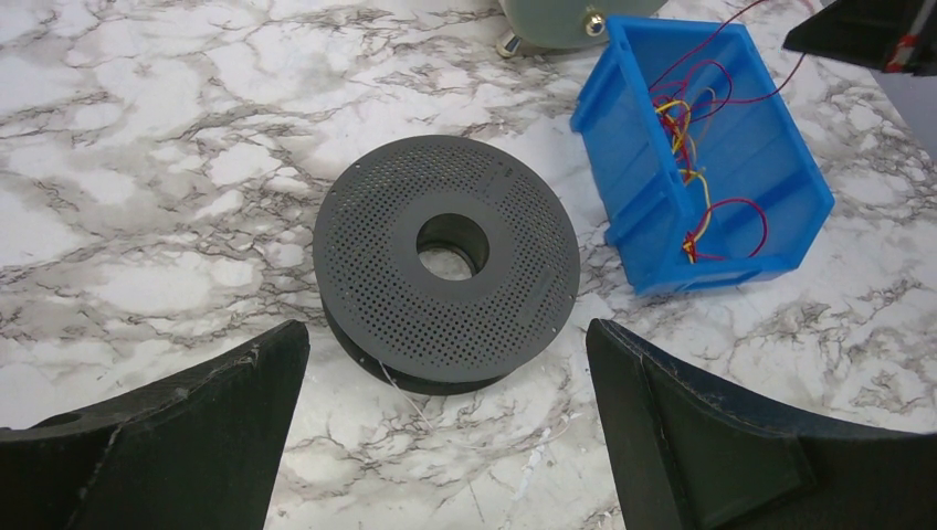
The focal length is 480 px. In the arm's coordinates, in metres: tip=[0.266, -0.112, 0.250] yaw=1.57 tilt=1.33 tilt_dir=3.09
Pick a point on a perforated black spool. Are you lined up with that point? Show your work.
Perforated black spool: at (376, 254)
Spot straight below the gripper: (394, 430)
Error right in the picture ≈ -0.025 m
Error up in the picture ≈ 0.110 m
Picture right, in the arm's axes = (cos(yaw), sin(yaw)) = (cos(1.57), sin(1.57)) = (0.001, 1.000)
Picture up, in the arm's axes = (-sin(yaw), cos(yaw)) = (-1.000, 0.001)
Move = error right × picture right + error up × picture up = -0.025 × (0.001, 1.000) + 0.110 × (-1.000, 0.001) = (-0.110, -0.025) m
Target = tip + move = (0.266, -0.112) + (-0.110, -0.025) = (0.156, -0.137) m
Distance to move = √((-0.110)² + (-0.025)²) = 0.113 m
Lined up (within 0.02 m)? 0.113 ≥ 0.02, so no
